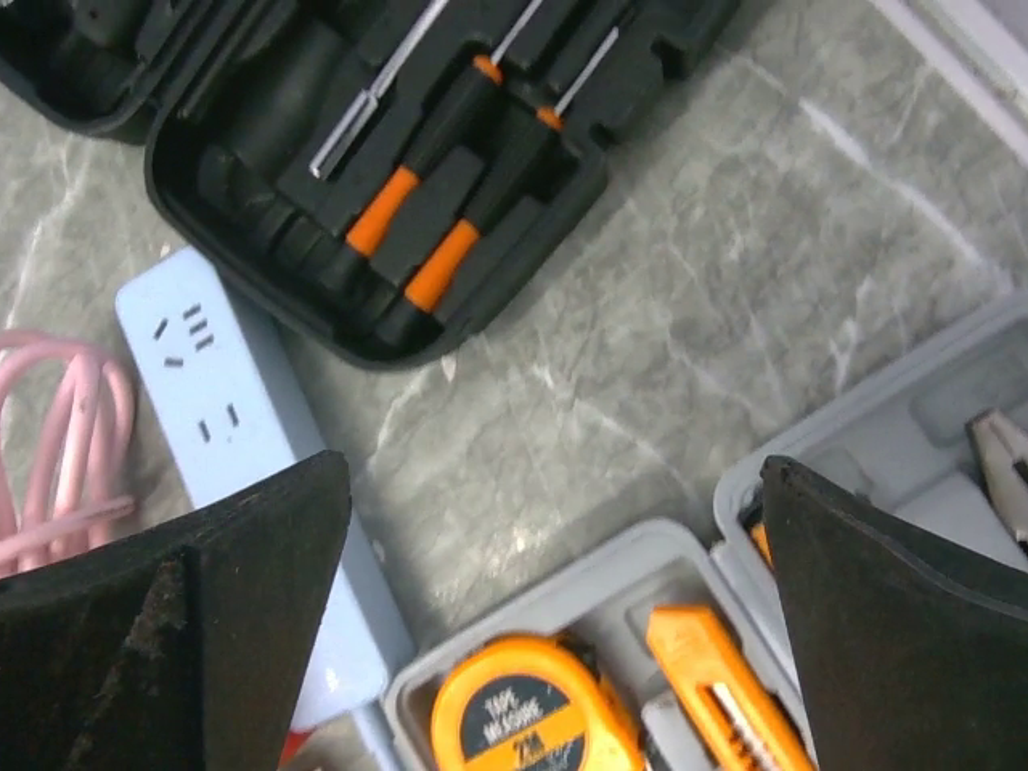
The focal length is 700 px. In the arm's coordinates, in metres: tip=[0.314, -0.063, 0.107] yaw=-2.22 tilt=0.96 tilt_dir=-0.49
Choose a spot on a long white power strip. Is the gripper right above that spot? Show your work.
Long white power strip: pixel (238, 424)
Going straight down, the gripper lands at: (626, 454)
Offset right in the image ≈ -0.132 m
Offset up in the image ≈ 0.010 m
Image right, in the arm's axes = (cos(yaw), sin(yaw)) = (cos(-2.22), sin(-2.22)) = (-0.605, -0.797)
Image up, in the arm's axes = (-sin(yaw), cos(yaw)) = (0.797, -0.605)
Move = offset right × image right + offset up × image up = -0.132 × (-0.605, -0.797) + 0.010 × (0.797, -0.605) = (0.088, 0.099) m
Goal = tip + move = (0.314, -0.063) + (0.088, 0.099) = (0.402, 0.036) m
Length of the move = √(0.088² + 0.099²) = 0.132 m
Lined up (within 0.02 m)? 0.132 ≥ 0.02, so no
